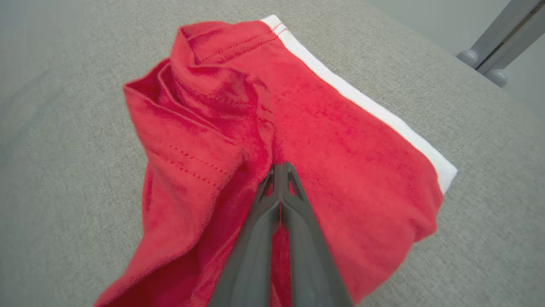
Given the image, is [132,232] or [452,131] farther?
[452,131]

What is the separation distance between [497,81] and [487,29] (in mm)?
104

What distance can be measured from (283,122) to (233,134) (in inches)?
1.30

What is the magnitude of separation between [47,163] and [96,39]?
0.151m

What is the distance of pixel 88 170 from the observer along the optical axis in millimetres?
159

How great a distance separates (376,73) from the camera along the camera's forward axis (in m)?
0.197

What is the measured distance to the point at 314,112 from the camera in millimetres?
138

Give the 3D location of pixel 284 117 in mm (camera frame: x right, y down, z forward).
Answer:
(8, -22, 134)

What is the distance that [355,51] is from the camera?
21.2 cm

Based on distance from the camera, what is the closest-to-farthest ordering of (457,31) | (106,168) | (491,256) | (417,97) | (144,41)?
1. (491,256)
2. (106,168)
3. (417,97)
4. (144,41)
5. (457,31)

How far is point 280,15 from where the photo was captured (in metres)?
0.238

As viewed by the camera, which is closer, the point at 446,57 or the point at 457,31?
the point at 446,57

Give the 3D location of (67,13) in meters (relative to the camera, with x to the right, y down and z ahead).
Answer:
(-0.273, -0.184, 0.264)

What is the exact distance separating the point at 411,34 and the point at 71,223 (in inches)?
14.66

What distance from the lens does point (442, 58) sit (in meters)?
0.223

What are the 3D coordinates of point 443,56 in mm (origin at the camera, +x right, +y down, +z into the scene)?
(188, -104, 224)

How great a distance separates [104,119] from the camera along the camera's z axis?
0.582ft

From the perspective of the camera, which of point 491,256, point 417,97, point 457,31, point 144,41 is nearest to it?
point 491,256

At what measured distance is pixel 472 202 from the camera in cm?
14.1

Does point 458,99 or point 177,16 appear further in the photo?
point 177,16

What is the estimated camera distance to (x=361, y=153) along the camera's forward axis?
0.417 ft

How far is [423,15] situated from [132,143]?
608mm

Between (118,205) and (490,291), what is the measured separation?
245 millimetres
